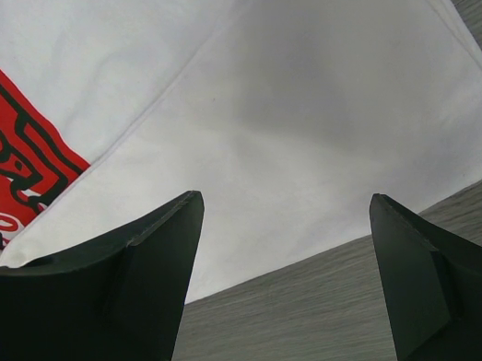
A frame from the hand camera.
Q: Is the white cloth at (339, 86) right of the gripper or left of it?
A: right
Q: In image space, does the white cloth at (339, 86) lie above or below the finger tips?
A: above
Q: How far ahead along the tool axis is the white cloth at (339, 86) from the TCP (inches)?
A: 1.8 in
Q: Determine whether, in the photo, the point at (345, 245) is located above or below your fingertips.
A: below
